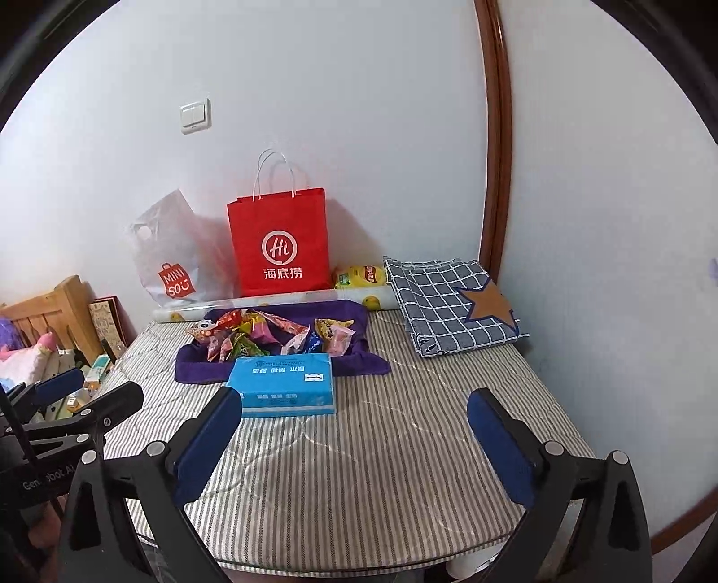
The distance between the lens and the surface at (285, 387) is 0.362 meters.
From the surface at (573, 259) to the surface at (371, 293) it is 0.470 meters.
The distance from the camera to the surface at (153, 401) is 0.385 meters.
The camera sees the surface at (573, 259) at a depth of 0.428 meters.
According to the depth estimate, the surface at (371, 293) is 0.648 meters from the camera.
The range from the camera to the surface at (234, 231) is 0.583 meters.
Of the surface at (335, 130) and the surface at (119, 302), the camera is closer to the surface at (335, 130).
